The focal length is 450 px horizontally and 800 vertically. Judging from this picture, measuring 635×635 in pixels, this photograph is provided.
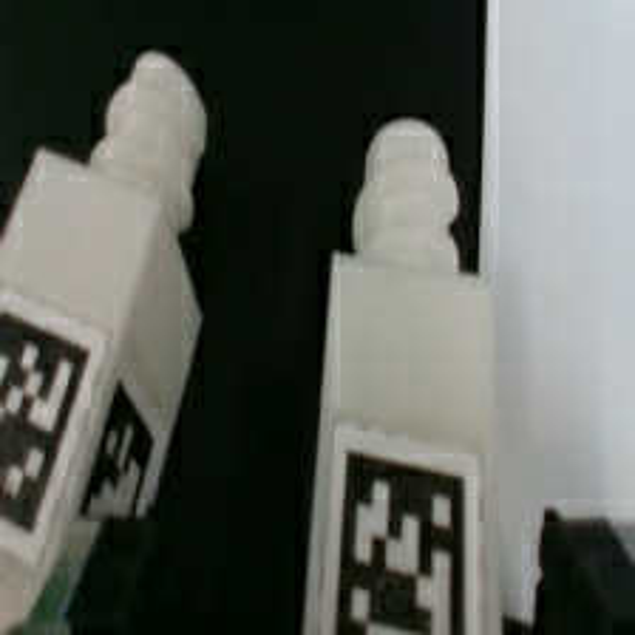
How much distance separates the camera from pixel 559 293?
11.7 centimetres

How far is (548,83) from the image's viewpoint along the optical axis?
0.14 meters

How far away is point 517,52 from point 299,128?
0.230 ft

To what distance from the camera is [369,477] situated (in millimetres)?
73

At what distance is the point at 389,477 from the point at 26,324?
68mm

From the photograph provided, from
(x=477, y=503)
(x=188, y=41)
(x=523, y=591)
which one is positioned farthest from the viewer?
(x=188, y=41)

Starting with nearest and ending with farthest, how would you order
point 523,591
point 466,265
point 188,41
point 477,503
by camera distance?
1. point 477,503
2. point 523,591
3. point 466,265
4. point 188,41

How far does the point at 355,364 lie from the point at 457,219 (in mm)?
57

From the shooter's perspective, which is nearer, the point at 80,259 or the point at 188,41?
the point at 80,259

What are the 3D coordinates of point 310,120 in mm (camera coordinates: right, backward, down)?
(-4, -136, -33)

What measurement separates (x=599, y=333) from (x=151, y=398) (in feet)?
0.36

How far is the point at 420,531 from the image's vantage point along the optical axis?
70 millimetres

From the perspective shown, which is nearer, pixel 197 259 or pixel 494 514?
pixel 494 514

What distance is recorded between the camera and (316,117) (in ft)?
0.45

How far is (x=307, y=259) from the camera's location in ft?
0.40

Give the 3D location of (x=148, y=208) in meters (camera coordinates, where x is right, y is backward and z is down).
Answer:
(-0.035, -0.092, -0.012)

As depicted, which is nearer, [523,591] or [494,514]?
[494,514]

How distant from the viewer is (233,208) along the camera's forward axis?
0.13 metres

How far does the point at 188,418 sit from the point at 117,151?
0.04 m

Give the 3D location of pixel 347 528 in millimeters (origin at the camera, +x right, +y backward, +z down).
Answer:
(4, -71, 19)

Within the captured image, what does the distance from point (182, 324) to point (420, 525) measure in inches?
2.50

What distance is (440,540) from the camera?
70mm

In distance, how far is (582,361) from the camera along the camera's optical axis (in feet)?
0.37
